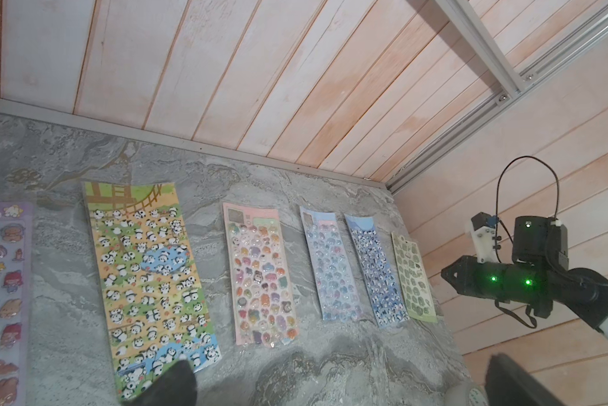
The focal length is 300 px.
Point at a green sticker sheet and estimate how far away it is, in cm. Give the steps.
Position in the image: (409, 265)
Edge pixels: (402, 236), (423, 320)
Span in pixels = √((423 - 402)² + (320 - 236)²) = 87 px
Actual span ≈ 18.5 cm
Distance from the camera = focal length · actual span / span in pixels = 300 · 18.5 / 87 = 63.8 cm
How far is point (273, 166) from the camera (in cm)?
56.0
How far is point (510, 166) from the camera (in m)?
0.674
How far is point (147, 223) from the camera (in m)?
0.351
